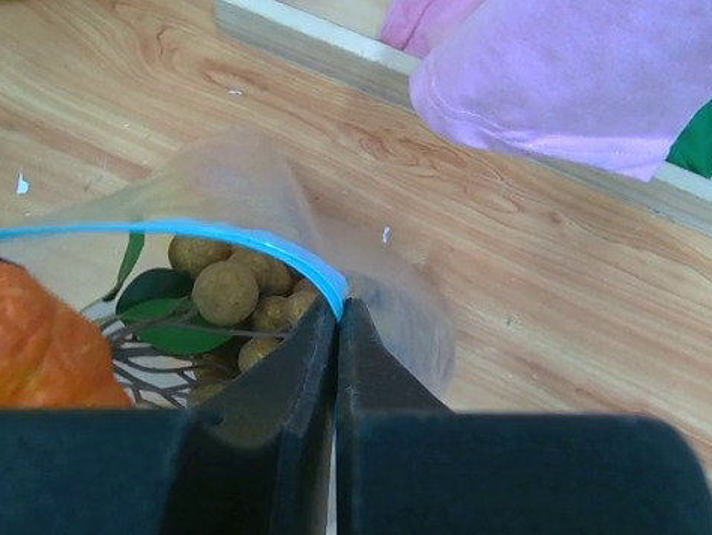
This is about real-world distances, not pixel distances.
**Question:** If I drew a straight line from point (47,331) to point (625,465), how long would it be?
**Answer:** 12.9 centimeters

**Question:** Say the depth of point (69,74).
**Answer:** 41.1 centimeters

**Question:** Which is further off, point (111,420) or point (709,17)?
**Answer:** point (709,17)

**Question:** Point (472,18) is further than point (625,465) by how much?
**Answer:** 18.2 centimeters

